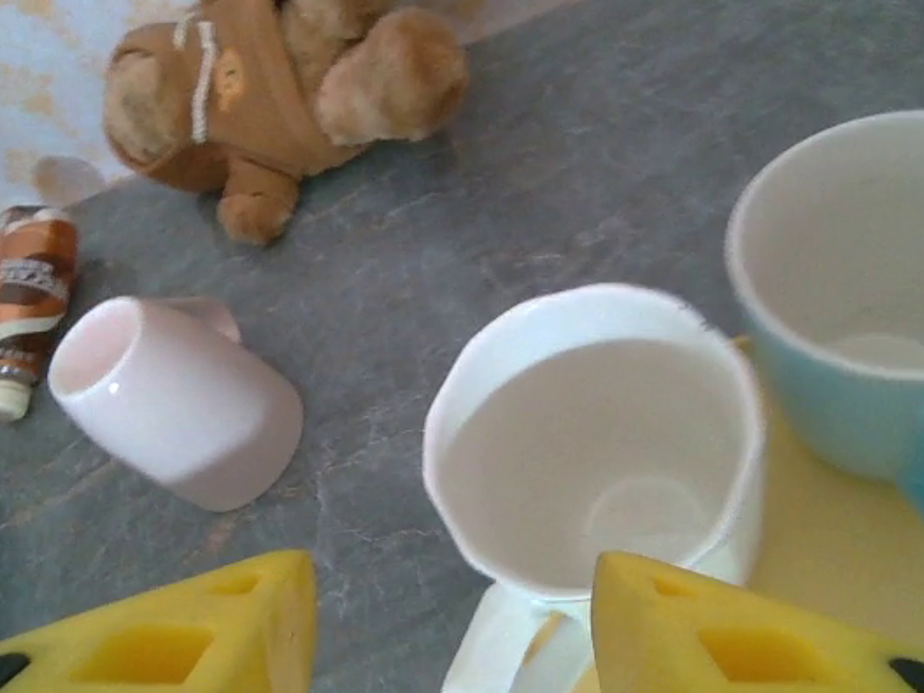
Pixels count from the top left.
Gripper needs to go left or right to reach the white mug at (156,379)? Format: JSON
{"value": "left"}

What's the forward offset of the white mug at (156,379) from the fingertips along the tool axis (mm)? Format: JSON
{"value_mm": 186}

